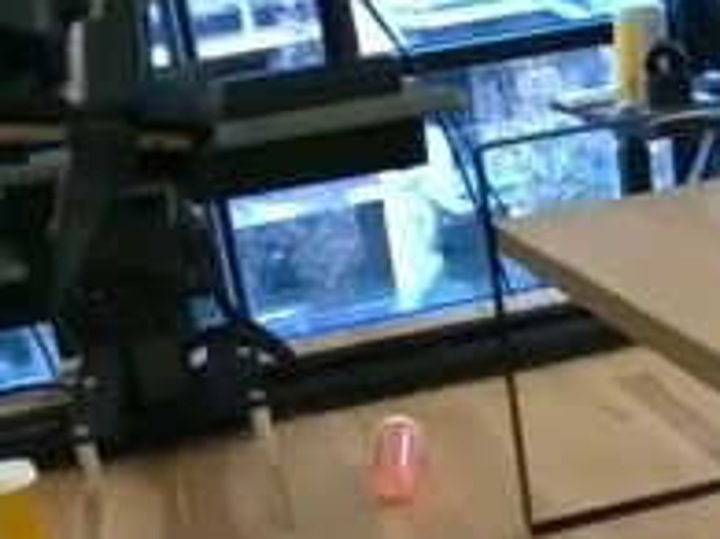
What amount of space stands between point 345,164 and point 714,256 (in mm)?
778

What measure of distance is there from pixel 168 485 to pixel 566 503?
24.0cm

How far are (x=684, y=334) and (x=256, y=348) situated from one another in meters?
0.498

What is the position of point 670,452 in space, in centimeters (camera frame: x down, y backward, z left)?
(9.6, -61.4, -16.3)

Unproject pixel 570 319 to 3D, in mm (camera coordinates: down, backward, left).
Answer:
(36, -835, -148)

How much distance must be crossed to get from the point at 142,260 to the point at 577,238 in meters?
0.345

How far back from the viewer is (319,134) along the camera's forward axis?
45.10 inches

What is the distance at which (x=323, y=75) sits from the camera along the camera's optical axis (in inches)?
48.66

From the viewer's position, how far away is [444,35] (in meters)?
3.597

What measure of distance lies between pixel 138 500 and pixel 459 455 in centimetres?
18.3

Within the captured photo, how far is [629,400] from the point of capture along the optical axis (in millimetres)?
700

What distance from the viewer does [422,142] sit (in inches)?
46.55

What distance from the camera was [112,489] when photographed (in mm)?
696

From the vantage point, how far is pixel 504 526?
1.848 feet

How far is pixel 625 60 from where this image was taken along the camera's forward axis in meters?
2.663

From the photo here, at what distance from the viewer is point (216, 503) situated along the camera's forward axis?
649mm

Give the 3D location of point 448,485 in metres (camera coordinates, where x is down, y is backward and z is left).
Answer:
(0.113, -0.620, -0.047)
